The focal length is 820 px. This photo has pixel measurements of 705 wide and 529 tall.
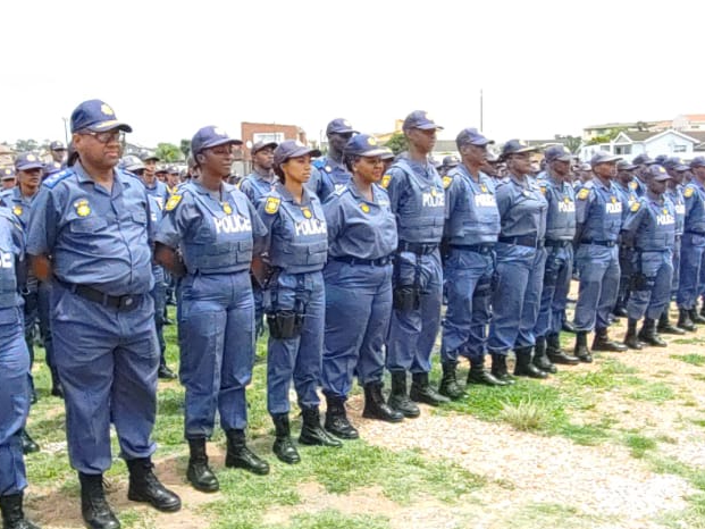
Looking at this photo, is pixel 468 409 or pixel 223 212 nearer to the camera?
pixel 223 212

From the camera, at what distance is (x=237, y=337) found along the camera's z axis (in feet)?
15.9

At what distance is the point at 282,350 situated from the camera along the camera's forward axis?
208 inches

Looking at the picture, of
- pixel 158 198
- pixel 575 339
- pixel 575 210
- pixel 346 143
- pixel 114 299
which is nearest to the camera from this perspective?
pixel 114 299

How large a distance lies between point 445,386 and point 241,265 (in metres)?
2.64

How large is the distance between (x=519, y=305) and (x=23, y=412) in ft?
14.4

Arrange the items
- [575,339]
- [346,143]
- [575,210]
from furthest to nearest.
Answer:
[575,339] → [575,210] → [346,143]

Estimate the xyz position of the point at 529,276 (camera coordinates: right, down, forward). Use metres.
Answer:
(1.55, 0.11, 7.18)

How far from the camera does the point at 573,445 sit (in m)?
5.58

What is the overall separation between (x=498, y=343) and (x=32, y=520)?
13.7 feet

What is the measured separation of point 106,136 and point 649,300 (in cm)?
653

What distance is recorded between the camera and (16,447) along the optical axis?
13.2 feet

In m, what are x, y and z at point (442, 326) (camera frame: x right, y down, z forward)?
(0.79, 0.55, 7.17)

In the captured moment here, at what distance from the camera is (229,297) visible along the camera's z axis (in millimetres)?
4777

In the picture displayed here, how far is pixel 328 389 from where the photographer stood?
222 inches

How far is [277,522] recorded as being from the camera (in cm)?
427

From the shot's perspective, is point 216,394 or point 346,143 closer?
point 216,394

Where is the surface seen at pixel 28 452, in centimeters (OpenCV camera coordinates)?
(-221, 129, 555)

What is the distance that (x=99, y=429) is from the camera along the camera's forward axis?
169 inches

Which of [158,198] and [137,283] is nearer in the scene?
[137,283]

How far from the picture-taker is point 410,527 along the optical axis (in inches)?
166

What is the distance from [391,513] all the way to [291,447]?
1.07 meters

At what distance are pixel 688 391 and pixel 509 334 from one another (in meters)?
1.61
